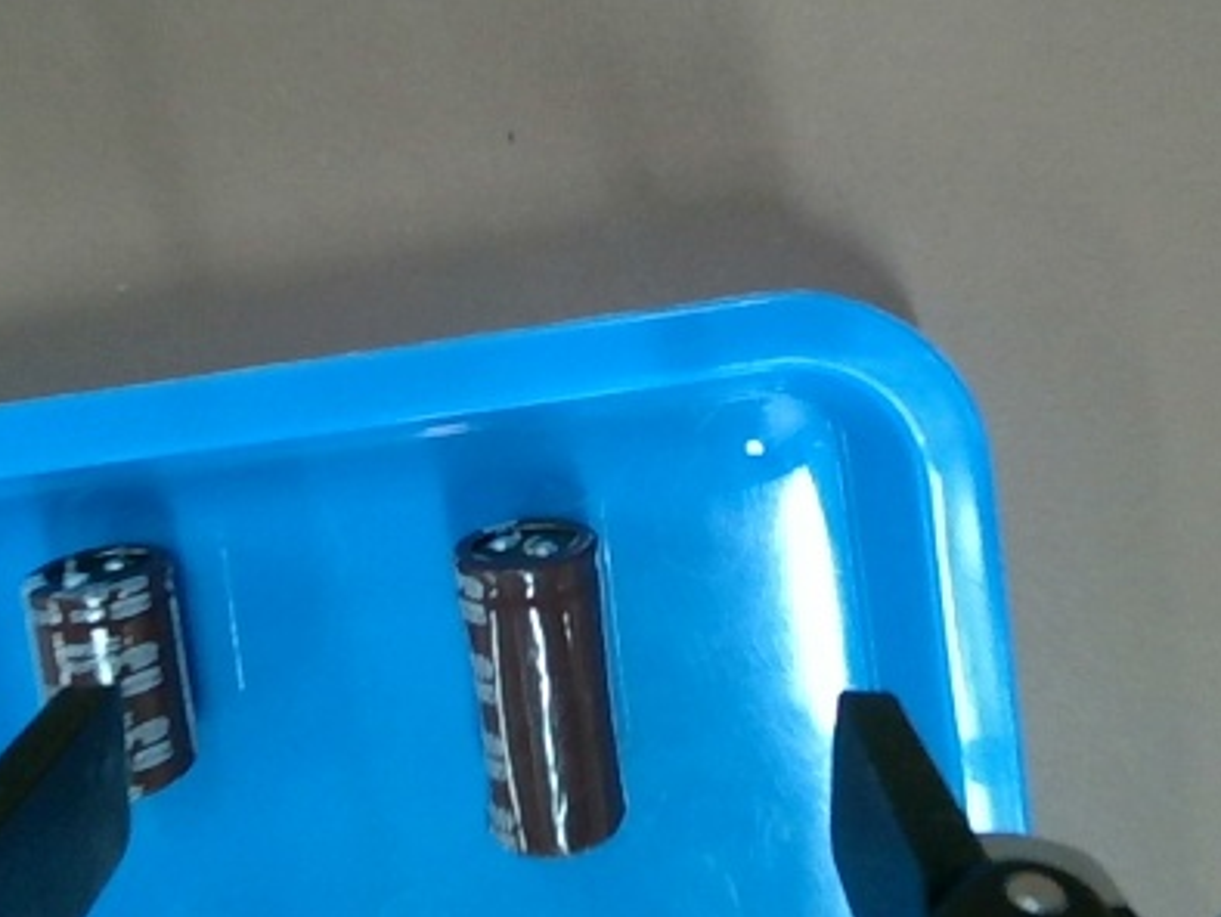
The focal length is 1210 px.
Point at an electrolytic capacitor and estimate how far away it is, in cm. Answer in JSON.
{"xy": [540, 683], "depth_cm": 23.4}
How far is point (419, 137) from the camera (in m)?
0.250
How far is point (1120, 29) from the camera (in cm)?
23.7
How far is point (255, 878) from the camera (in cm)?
27.6
